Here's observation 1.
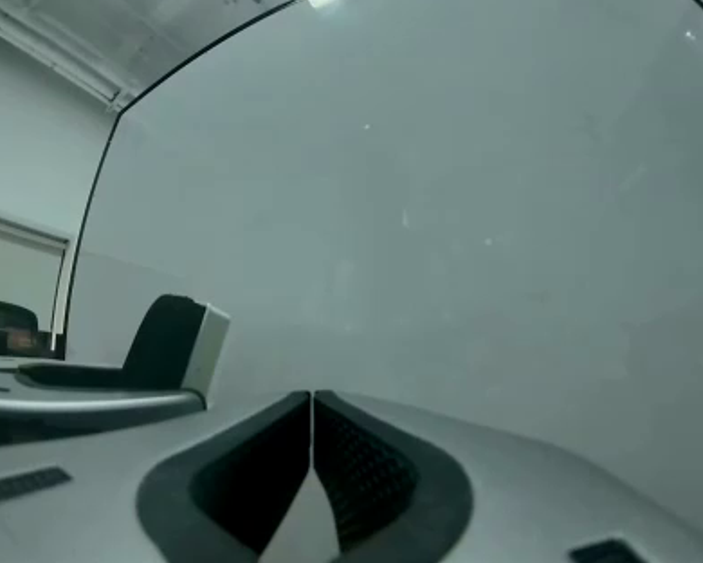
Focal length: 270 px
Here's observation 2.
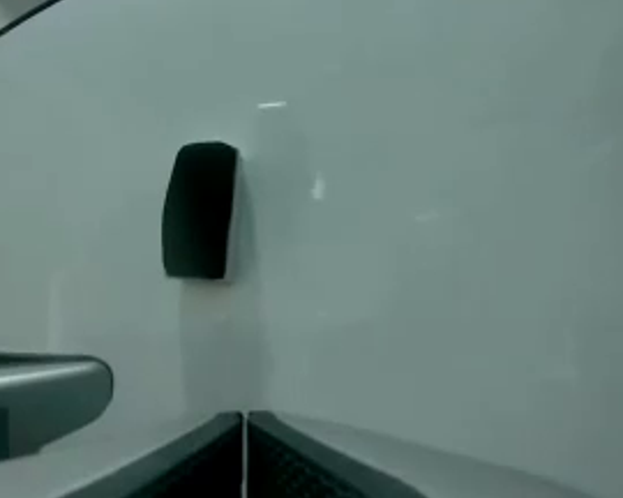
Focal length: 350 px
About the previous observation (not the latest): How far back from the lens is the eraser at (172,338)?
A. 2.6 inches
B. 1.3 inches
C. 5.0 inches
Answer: C. 5.0 inches
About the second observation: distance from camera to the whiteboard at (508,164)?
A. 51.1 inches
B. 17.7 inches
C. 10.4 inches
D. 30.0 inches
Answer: C. 10.4 inches
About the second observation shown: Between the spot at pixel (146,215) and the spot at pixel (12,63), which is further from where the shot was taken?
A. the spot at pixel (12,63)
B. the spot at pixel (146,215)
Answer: A. the spot at pixel (12,63)
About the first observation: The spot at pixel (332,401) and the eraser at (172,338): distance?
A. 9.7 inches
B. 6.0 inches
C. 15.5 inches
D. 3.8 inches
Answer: D. 3.8 inches
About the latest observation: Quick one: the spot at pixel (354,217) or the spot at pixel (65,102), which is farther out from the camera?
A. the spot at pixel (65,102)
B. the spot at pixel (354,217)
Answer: A. the spot at pixel (65,102)
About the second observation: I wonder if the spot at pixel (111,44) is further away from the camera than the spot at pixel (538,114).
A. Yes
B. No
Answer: A. Yes
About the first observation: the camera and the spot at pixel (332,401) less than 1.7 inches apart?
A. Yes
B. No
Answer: B. No
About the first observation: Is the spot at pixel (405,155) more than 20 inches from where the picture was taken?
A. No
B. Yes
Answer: A. No
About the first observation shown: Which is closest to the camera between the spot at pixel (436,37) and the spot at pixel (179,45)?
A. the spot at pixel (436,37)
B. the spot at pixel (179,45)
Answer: A. the spot at pixel (436,37)
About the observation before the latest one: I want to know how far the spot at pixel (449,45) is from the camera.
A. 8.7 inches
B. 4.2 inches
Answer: A. 8.7 inches
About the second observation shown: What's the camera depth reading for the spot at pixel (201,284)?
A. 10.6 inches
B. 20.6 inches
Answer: A. 10.6 inches
